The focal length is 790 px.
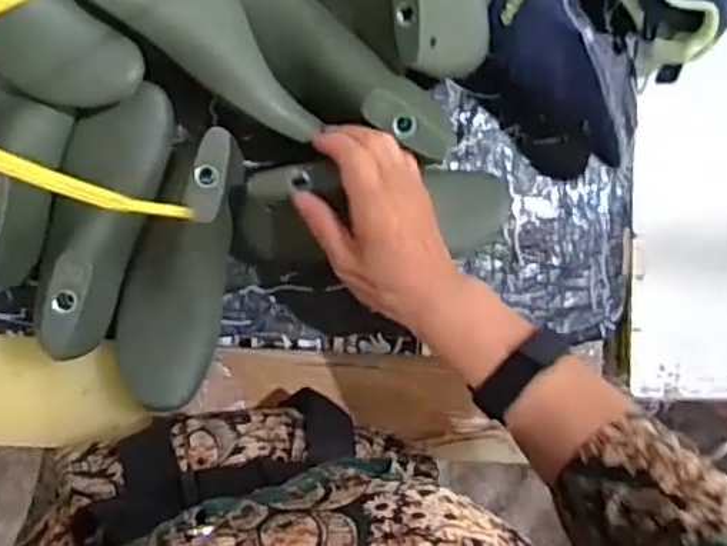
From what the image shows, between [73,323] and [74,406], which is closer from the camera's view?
[73,323]

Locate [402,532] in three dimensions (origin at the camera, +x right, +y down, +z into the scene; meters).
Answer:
(0.014, 0.096, 0.295)

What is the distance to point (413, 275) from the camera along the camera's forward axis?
0.485 m

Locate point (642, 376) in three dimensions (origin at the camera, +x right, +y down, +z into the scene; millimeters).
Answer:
(225, 84, 653)

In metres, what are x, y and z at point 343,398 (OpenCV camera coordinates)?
(-0.016, 0.097, 0.618)

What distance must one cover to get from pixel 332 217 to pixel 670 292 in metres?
0.320

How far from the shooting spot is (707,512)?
15.81 inches

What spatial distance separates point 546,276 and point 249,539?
0.387 m

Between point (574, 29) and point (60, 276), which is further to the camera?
point (574, 29)

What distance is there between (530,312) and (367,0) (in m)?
0.264

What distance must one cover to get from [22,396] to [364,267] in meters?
0.279

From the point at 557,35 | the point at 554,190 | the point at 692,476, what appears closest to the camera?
the point at 692,476

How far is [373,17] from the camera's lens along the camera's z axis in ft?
1.788

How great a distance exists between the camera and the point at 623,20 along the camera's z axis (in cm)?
64.9

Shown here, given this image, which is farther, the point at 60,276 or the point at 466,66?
the point at 466,66

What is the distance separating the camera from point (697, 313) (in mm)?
666

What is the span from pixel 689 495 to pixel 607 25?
1.276 feet

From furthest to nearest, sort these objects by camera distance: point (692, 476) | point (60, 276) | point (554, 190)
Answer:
point (554, 190) → point (60, 276) → point (692, 476)

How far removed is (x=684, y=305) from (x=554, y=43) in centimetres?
25.0

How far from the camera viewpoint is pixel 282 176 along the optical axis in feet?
1.690

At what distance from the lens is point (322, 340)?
1.947ft

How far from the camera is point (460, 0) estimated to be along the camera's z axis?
55.2cm

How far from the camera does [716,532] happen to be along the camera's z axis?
0.384 m
